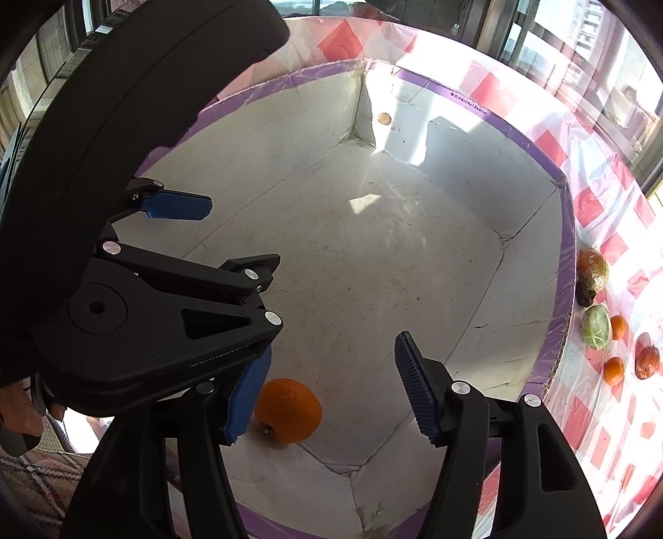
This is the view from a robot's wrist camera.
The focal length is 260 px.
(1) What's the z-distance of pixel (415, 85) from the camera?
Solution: 18.1 cm.
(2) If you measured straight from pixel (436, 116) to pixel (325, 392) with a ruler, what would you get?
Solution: 25.8 cm.
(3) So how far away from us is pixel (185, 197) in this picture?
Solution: 13.6 cm.
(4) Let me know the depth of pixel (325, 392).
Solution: 17.4 cm.
